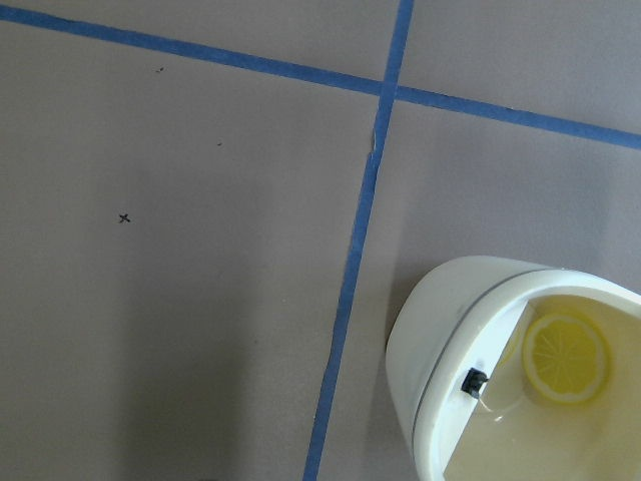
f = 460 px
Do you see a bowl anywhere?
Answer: Yes.
